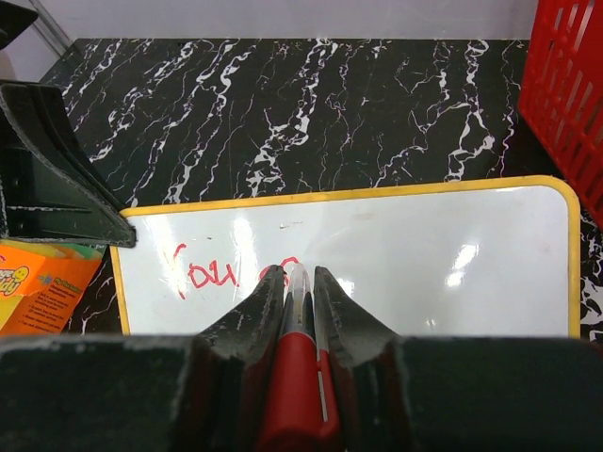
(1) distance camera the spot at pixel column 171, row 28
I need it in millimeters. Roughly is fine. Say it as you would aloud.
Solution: Six hundred thirty-five millimetres
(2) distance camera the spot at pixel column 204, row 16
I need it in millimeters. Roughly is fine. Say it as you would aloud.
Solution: Five hundred ninety-four millimetres
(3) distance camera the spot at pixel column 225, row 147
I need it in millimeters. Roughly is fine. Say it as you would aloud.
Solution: Four hundred eighty-two millimetres
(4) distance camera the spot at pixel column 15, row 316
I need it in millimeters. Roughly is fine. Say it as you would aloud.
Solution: Three hundred thirty-five millimetres
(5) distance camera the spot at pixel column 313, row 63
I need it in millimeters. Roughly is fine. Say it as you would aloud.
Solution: Five hundred thirty-four millimetres
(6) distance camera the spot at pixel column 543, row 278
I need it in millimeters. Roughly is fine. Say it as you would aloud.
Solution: One hundred ninety-one millimetres
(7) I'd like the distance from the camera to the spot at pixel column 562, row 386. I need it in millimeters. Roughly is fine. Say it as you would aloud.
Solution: Thirty-one millimetres
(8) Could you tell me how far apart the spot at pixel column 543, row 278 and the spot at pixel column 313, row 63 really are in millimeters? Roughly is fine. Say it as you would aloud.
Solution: Four hundred forty-nine millimetres
